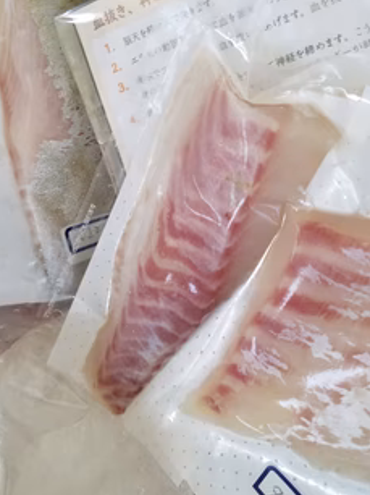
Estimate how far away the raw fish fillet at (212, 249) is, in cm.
21.7
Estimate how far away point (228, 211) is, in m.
0.202
